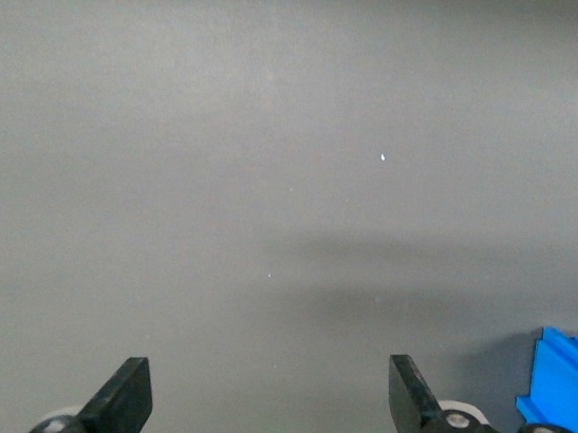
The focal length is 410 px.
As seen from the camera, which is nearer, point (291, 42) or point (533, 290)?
point (291, 42)

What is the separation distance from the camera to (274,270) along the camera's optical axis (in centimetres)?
57.6

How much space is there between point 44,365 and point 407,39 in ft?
2.266

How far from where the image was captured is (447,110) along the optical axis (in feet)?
1.732

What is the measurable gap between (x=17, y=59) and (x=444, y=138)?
560 mm

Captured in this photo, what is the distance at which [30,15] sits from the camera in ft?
1.712

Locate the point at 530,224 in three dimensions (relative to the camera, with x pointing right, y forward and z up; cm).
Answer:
(33.2, 55.2, -1.1)

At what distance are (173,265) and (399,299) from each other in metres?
0.324

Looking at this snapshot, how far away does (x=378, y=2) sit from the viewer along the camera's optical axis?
19.94 inches

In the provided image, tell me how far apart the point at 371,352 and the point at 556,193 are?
0.337 meters

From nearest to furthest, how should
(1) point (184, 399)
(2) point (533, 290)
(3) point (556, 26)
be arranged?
1. (3) point (556, 26)
2. (2) point (533, 290)
3. (1) point (184, 399)

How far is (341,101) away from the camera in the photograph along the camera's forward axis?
1.741ft

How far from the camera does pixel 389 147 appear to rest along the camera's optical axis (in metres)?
0.539

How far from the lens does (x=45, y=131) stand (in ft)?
1.800

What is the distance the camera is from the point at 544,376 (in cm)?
56.2

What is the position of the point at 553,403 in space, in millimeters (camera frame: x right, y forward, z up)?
(359, 537, -255)

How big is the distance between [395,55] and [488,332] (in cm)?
40.8

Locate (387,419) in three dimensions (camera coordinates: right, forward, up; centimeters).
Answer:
(15.1, 61.4, -31.2)

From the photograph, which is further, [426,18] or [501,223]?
[501,223]

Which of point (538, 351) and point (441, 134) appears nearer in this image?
point (441, 134)

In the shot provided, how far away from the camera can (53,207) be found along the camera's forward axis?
1.862ft

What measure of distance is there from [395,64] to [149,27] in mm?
313

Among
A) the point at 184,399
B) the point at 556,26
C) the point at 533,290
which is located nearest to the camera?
the point at 556,26
